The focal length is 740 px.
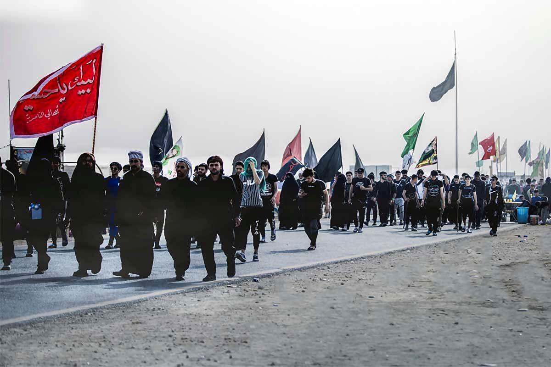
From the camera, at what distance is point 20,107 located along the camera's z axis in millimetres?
15094

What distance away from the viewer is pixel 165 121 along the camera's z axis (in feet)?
83.4

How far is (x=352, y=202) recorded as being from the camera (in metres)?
22.2

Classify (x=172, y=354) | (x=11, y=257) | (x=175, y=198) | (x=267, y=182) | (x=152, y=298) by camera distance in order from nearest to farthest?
(x=172, y=354), (x=152, y=298), (x=175, y=198), (x=11, y=257), (x=267, y=182)

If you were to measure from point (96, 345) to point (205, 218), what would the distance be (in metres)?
3.96

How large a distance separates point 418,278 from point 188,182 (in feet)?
11.7

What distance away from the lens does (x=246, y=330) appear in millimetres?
6695

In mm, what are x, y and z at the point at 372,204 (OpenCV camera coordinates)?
(3330, 736, 25391)

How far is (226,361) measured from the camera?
5520mm

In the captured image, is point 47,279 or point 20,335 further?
point 47,279

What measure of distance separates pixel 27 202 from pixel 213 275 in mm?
3316

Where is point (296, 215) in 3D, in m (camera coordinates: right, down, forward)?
(0.64, 0.99, 22.48)

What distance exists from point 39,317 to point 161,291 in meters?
1.97

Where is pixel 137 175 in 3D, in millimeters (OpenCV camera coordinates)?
(-1900, -111, 10148)

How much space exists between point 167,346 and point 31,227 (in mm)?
5501

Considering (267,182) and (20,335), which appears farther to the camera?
(267,182)

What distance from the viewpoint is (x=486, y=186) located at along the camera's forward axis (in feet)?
78.7

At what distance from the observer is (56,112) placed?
15.2 metres

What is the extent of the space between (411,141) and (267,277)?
83.3 feet

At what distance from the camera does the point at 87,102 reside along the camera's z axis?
594 inches

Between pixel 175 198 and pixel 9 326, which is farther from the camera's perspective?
pixel 175 198

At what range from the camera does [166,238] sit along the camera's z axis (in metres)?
10.1

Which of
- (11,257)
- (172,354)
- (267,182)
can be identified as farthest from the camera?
(267,182)
